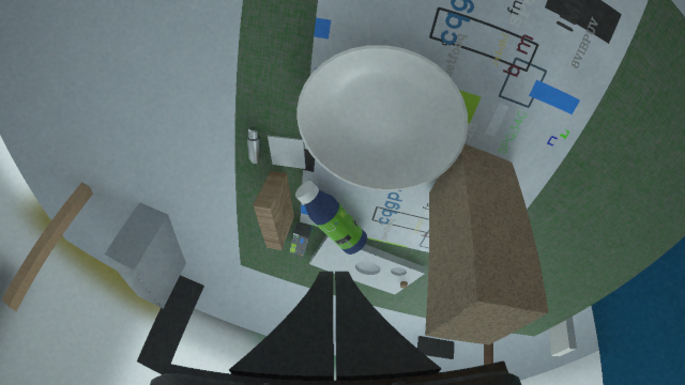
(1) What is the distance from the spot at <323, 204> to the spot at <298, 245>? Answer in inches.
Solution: 5
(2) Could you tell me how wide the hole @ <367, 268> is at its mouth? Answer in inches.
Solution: 2
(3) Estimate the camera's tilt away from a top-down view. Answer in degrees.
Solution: 47
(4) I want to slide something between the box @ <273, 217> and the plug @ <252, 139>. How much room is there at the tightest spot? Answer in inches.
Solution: 1
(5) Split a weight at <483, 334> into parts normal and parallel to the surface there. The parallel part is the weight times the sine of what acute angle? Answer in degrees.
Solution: 0
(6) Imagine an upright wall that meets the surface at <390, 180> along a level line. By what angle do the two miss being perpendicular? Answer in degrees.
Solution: 49
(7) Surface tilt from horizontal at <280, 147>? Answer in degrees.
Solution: 0
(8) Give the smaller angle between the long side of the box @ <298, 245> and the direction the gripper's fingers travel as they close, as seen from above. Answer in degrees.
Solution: 77
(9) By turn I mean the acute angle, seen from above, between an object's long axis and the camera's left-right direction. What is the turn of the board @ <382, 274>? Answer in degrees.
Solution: 22
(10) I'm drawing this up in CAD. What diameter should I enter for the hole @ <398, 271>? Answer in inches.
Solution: 1
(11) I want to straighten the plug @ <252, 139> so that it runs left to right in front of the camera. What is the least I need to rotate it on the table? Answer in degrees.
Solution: 82
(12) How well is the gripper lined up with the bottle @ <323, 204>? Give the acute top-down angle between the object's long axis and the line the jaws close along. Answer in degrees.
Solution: 54
